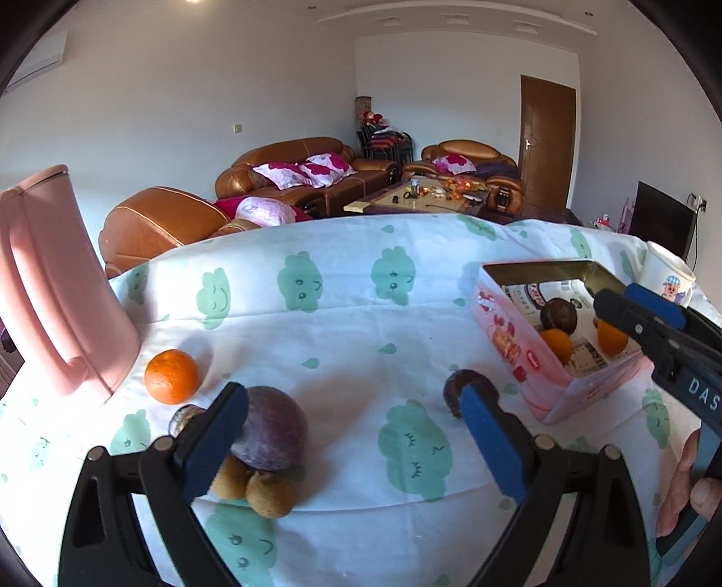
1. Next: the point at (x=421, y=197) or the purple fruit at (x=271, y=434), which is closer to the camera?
the purple fruit at (x=271, y=434)
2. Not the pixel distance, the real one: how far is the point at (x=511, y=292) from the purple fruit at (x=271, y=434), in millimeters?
267 mm
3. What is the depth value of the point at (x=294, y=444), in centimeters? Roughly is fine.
13 cm
